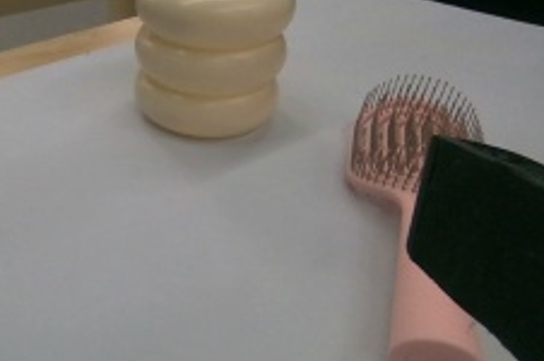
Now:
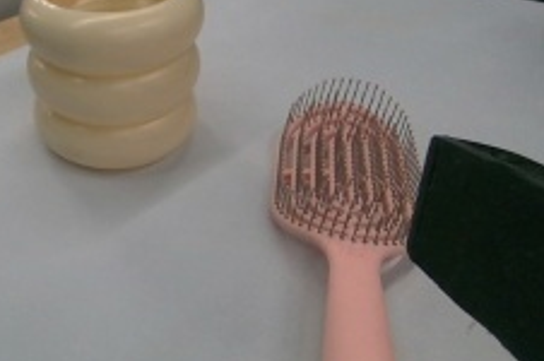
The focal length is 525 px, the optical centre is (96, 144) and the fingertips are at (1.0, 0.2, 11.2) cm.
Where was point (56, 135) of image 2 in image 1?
[155, 104]
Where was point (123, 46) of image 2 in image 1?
[225, 24]
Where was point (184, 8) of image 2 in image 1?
out of view
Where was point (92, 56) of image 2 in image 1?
[198, 30]
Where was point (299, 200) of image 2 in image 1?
[373, 167]
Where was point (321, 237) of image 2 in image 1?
[394, 191]
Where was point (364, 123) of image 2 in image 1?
[433, 115]
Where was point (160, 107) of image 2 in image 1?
[250, 83]
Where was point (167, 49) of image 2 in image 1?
[261, 31]
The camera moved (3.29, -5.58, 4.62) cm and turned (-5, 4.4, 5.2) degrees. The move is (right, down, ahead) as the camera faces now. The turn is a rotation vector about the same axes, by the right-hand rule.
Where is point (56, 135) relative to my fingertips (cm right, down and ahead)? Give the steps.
Same point in image 1: (155, 104)
Lens distortion: small
With the camera's turn undone = (155, 104) rotated by (5, -4.4, -5.2) degrees = (109, 54)
Disparity in y = 54 - 135 = -81 px
Pixels from centre = 54 - 144 = -90 px
Depth = (focal length * move down - pixels from centre * move ahead) / disparity = (525 * (-5.58) - (-90) * 4.62) / (-81) = (-2929.5 - (-415.8)) / (-81) = -2513.7 / (-81) = 31.0 cm
Right of the camera = (x - centre x) * depth / focal length = (56 - 96) * 31.0 / 525 = -2.4 cm
Down from the camera = (y - centre y) * depth / focal length = (135 - 144) * 31.0 / 525 = -0.5 cm
From the fingertips = (right, down, depth) - fingertips = (-2.4, -0.5, 31.0) - (1.0, 0.2, 11.2) = (-3.4, -0.7, 19.8) cm
Would the fingertips close on that exact spot? no
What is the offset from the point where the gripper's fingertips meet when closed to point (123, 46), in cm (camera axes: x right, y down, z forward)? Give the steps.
Same point in image 1: (225, 24)
Lens distortion: small
With the camera's turn undone = (225, 24) rotated by (5, -4.4, -5.2) degrees = (172, -33)
Disparity in y = -33 - 46 = -79 px
Pixels from centre = -33 - 144 = -177 px
Depth = (focal length * move down - pixels from centre * move ahead) / disparity = (525 * (-5.58) - (-177) * 4.62) / (-79) = (-2929.5 - (-817.74)) / (-79) = -2111.76 / (-79) = 26.7 cm
Right of the camera = (x - centre x) * depth / focal length = (123 - 96) * 26.7 / 525 = 1.4 cm
Down from the camera = (y - centre y) * depth / focal length = (46 - 144) * 26.7 / 525 = -5.0 cm
From the fingertips = (right, down, depth) - fingertips = (1.4, -5.0, 26.7) - (1.0, 0.2, 11.2) = (0.4, -5.2, 15.5) cm
Would the fingertips close on that exact spot? no
